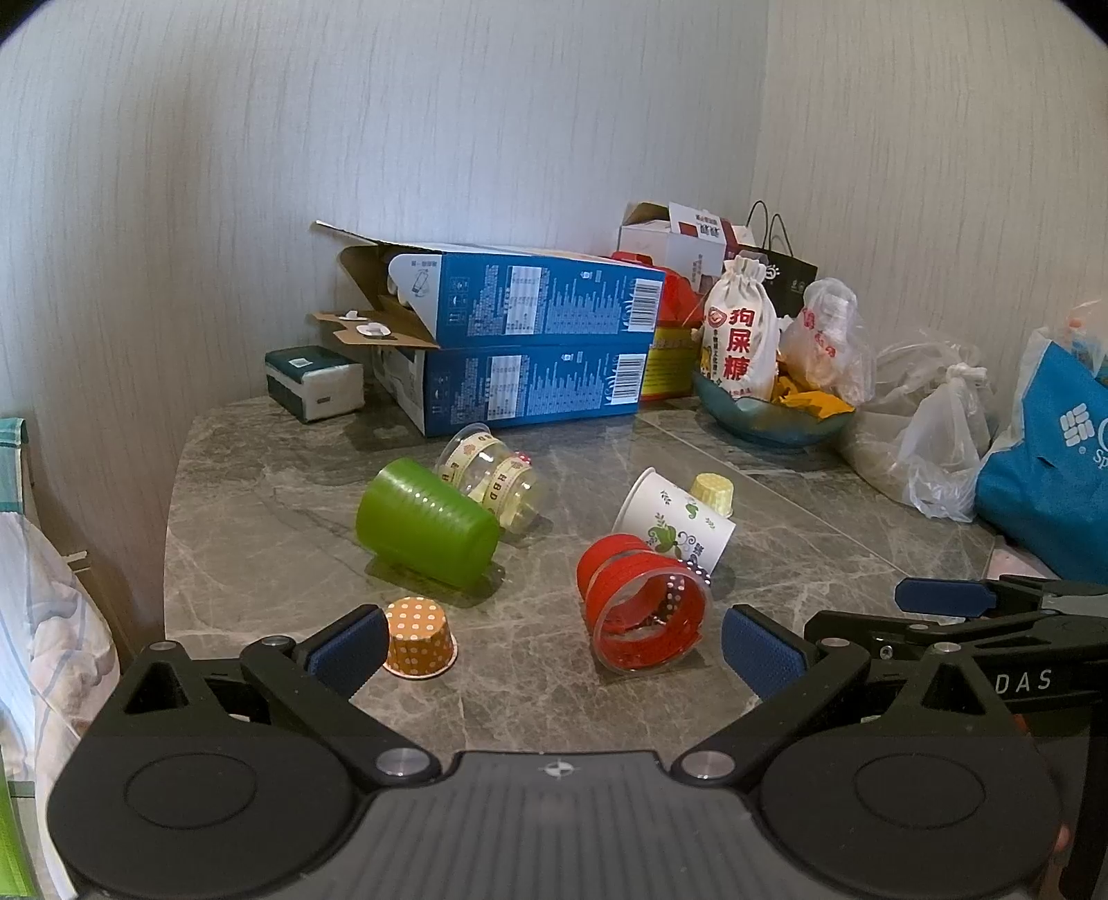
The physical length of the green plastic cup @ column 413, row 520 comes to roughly 98mm.
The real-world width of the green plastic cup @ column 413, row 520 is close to 63mm.
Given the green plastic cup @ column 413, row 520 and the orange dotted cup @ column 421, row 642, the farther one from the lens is the green plastic cup.
